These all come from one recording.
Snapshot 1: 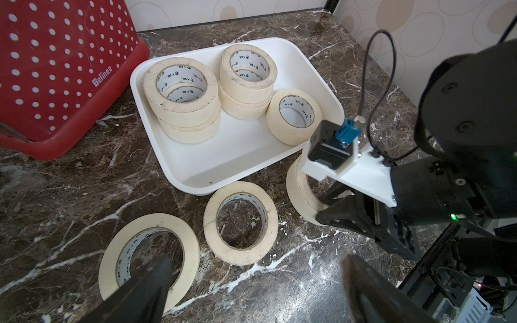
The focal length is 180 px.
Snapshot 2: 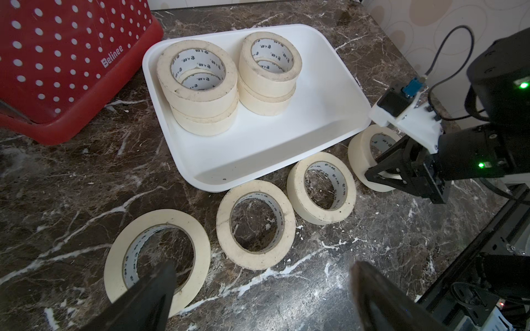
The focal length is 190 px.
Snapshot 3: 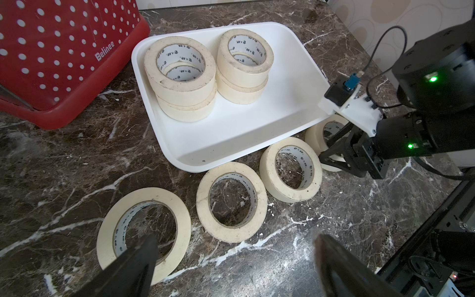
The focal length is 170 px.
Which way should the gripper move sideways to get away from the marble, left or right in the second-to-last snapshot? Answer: right
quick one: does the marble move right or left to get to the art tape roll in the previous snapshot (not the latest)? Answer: right
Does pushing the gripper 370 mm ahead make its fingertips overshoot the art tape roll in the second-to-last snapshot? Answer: yes
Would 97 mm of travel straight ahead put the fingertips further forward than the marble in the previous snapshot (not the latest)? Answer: no
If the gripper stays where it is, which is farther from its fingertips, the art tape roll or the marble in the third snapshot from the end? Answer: the marble
